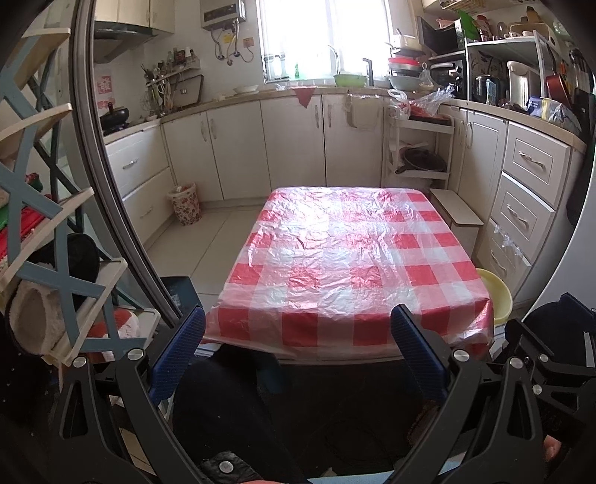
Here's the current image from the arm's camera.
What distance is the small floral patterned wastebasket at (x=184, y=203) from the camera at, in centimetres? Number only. 141.3
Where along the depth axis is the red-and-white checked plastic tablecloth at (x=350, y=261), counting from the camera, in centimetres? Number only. 43.2
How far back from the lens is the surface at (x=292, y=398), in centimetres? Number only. 56.9
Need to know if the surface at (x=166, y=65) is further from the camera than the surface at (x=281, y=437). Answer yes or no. Yes
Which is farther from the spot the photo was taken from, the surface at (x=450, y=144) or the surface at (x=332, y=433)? surface at (x=450, y=144)
